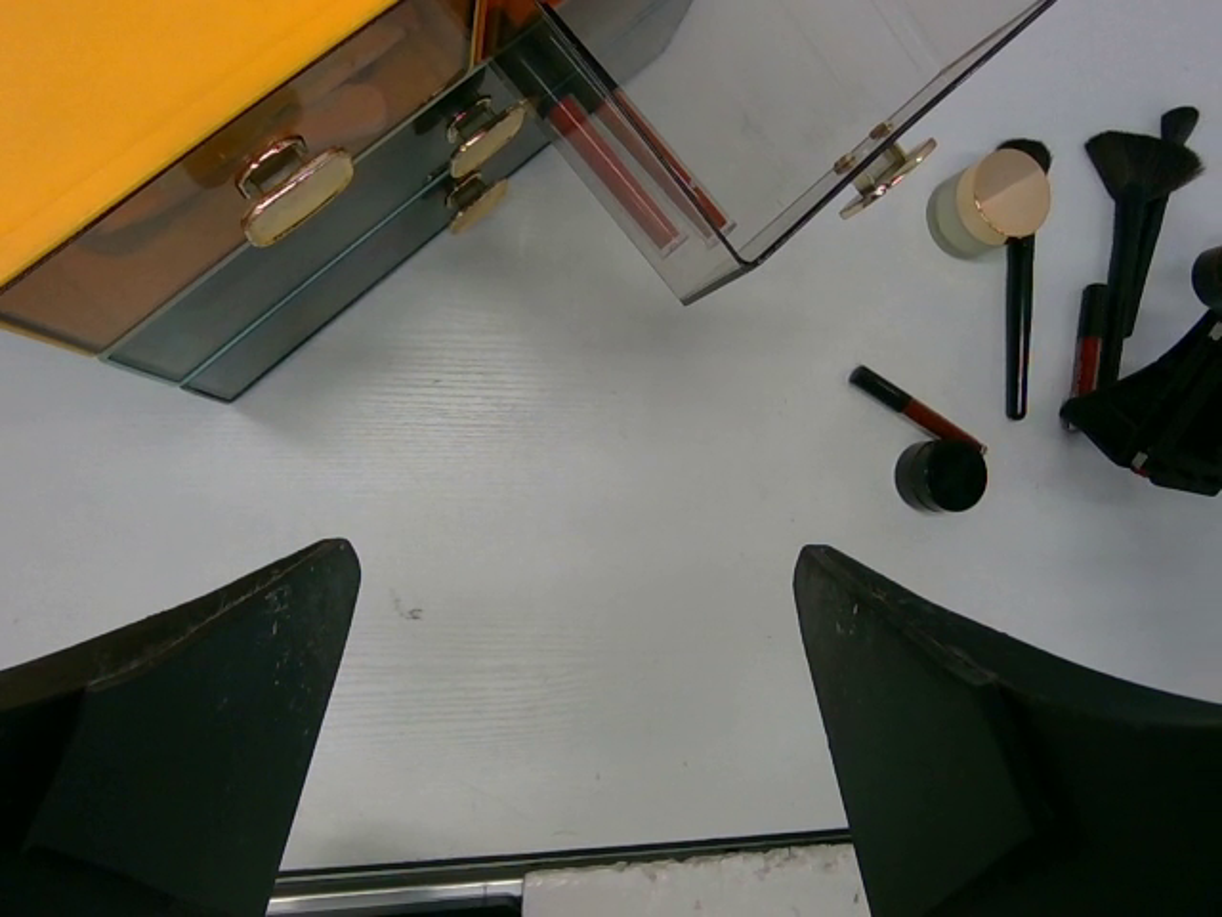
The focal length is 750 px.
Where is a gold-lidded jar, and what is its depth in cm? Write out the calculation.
Position in the image: (999, 199)
Endpoints: (973, 166), (1005, 242)
Apparent size = √((1005 − 973)² + (242 − 166)²) = 82 px
Physical size ≈ 5.0 cm
Distance = focal length × physical size / apparent size = 750 × 5.0 / 82 = 45.7 cm
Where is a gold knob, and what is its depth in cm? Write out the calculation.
Position in the image: (291, 186)
Endpoints: (244, 215), (333, 149)
Apparent size = √((333 − 244)² + (215 − 149)²) = 111 px
Physical size ≈ 3.2 cm
Distance = focal length × physical size / apparent size = 750 × 3.2 / 111 = 21.6 cm
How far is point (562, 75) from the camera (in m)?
0.260
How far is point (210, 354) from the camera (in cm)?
31.8
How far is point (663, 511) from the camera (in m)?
0.447
